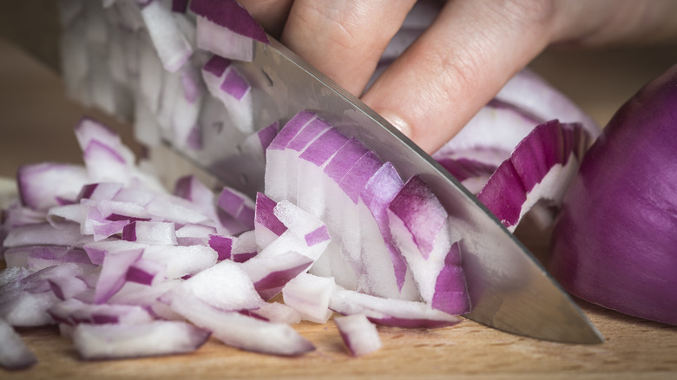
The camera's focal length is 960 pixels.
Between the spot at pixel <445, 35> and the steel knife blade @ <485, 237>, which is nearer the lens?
the steel knife blade @ <485, 237>
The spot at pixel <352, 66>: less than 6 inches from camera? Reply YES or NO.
NO
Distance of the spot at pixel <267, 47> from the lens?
8.9 inches
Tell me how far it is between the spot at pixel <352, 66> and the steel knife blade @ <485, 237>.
2.3 inches
